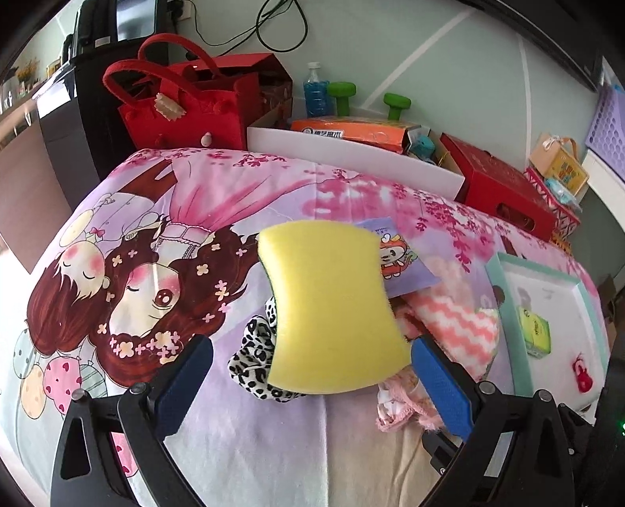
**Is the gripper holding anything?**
No, its jaws are open and nothing is gripped between them.

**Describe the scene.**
An open black gripper faces a table covered with a pink and lilac cloth printed with cartoon girls and blossoms. A yellow sponge-like block, a spotted scrunchie, some pink fabric and a shallow tray lie on the cloth. Behind them are a red handbag, boxes and a bottle of blue liquid against a pale wall.

**Say whether the red felt bag @ 181,103 sits closer to the lens than the red gift box @ 500,186 does.**
Yes

**How much extra distance from the camera does the blue bottle @ 315,95 have compared with the leopard-print scrunchie @ 252,364?**
391 mm

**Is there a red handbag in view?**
Yes, at the back left.

**how far past the yellow sponge @ 331,308 is the point at 364,64, depth-wise**
372 mm

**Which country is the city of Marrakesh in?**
Morocco

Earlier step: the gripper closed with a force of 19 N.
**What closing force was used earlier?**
The gripper closed with a force of 19 N.

